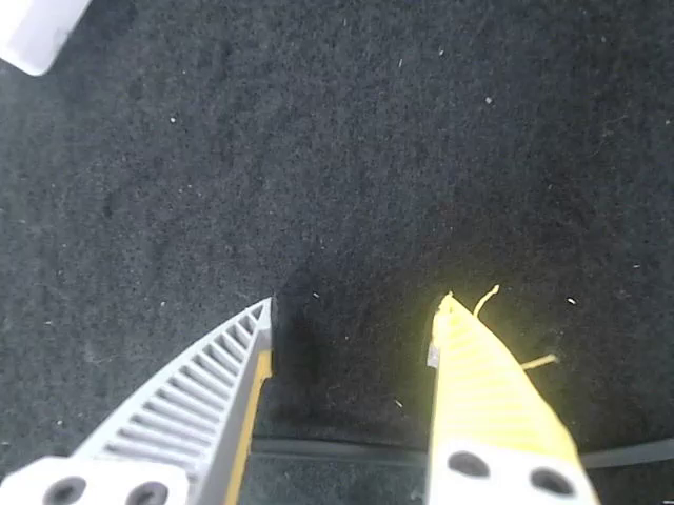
distance camera the point at (x=544, y=331)
Tell me briefly. Roughly 12.3 centimetres from the viewpoint.
How far does the camera sit from the point at (x=299, y=234)? Tell me briefly. Around 12.7 centimetres.
Is the point at (x=177, y=101) nearer to the point the photo was taken from than the point at (x=241, y=328)? no
What's the z-distance of the point at (x=359, y=234) from the camera? Tell me briefly. 12.6 centimetres.
How far from the camera would you say the point at (x=407, y=460) is? Tell me briefly. I'd estimate 12.5 centimetres.
Camera-to-point at (x=518, y=290) range? Tell me briefly. The point at (x=518, y=290) sits about 12.4 centimetres away.
